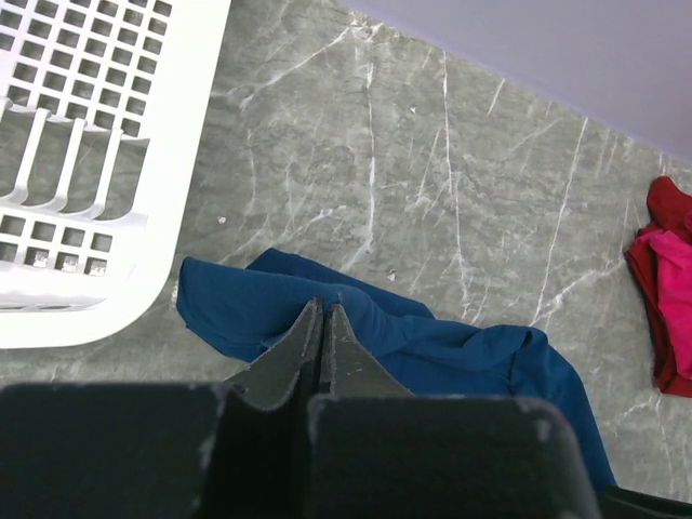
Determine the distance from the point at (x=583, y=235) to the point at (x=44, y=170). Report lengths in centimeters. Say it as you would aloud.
Sixty centimetres
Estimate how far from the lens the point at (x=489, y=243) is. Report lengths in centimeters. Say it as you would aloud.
Forty-nine centimetres
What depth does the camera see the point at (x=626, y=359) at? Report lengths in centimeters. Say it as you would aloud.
Fifty-five centimetres
